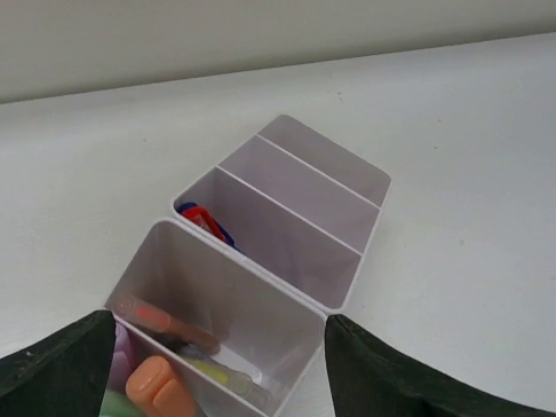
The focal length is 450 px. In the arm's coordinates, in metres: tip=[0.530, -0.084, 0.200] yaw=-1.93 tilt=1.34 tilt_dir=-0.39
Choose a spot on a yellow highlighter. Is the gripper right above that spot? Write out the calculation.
Yellow highlighter: at (239, 383)
Where the gripper would land: (202, 364)
Error right in the picture: about 0.018 m
Error up in the picture: about -0.006 m
Picture right, in the arm's axes = (cos(yaw), sin(yaw)) = (cos(-1.93), sin(-1.93)) = (-0.352, -0.936)
Picture up, in the arm's axes = (-sin(yaw), cos(yaw)) = (0.936, -0.352)
Move = error right * picture right + error up * picture up = 0.018 * (-0.352, -0.936) + (-0.006) * (0.936, -0.352) = (-0.012, -0.015) m
New position = tip + move = (0.530, -0.084) + (-0.012, -0.015) = (0.518, -0.099) m
Distance to move = sqrt((-0.012)^2 + (-0.015)^2) = 0.019 m
Lined up (within 0.02 m)? 0.019 < 0.02, so yes
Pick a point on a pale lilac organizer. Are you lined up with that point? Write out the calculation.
Pale lilac organizer: at (298, 201)
Where the gripper would land: (202, 364)
Error right in the picture: about 0.060 m
Error up in the picture: about 0.116 m
Picture right, in the arm's axes = (cos(yaw), sin(yaw)) = (cos(-1.93), sin(-1.93)) = (-0.352, -0.936)
Picture up, in the arm's axes = (-sin(yaw), cos(yaw)) = (0.936, -0.352)
Move = error right * picture right + error up * picture up = 0.060 * (-0.352, -0.936) + 0.116 * (0.936, -0.352) = (0.087, -0.097) m
New position = tip + move = (0.530, -0.084) + (0.087, -0.097) = (0.617, -0.181) m
Distance to move = sqrt(0.087^2 + (-0.097)^2) = 0.130 m
Lined up (within 0.02 m)? 0.130 >= 0.02, so no
